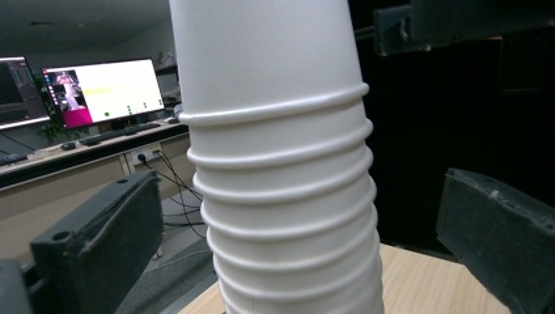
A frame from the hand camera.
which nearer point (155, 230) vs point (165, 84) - Point (155, 230)
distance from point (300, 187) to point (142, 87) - 6.3ft
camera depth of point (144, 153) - 5.0ft
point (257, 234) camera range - 0.4ft
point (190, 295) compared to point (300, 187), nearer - Point (300, 187)
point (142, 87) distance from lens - 5.8ft
